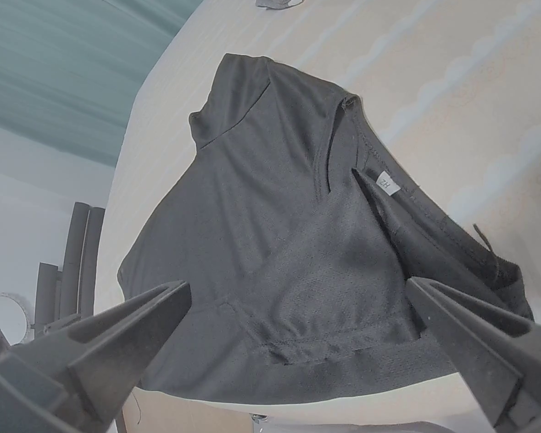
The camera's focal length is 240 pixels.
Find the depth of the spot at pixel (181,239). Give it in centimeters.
~34.4 centimeters
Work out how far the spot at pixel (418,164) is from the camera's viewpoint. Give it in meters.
~0.140 meters
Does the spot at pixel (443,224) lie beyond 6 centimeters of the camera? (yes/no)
yes
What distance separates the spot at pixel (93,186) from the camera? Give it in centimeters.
~210.9 centimeters
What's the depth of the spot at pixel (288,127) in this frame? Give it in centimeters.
~22.3 centimeters
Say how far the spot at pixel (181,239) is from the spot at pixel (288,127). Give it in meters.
~0.227 meters
